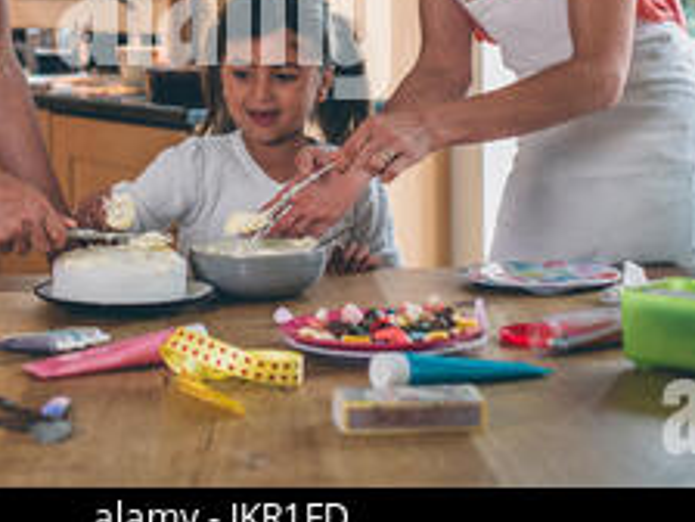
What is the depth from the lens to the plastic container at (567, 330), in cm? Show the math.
Edges: (498, 342), (621, 323)
Actual size across the line of sight ≈ 11.4 cm
Apparent size = sqrt((621 - 498)^2 + (342 - 323)^2) = 124 px
Focal length ≈ 1400 px
Depth = focal length * actual size / apparent size = 1400 * 11.4 / 124 = 128.7 cm
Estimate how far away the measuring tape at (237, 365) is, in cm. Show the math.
Edges: (159, 349), (303, 384)
Actual size across the line of sight ≈ 12.0 cm
Apparent size = sqrt((303 - 159)^2 + (384 - 349)^2) = 148 px
Depth = focal length * actual size / apparent size = 1400 * 12.0 / 148 = 113.5 cm
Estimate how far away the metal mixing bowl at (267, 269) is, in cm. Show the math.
Edges: (188, 260), (328, 262)
Actual size across the line of sight ≈ 14.8 cm
Apparent size = sqrt((328 - 188)^2 + (262 - 260)^2) = 140 px
Depth = focal length * actual size / apparent size = 1400 * 14.8 / 140 = 148.0 cm
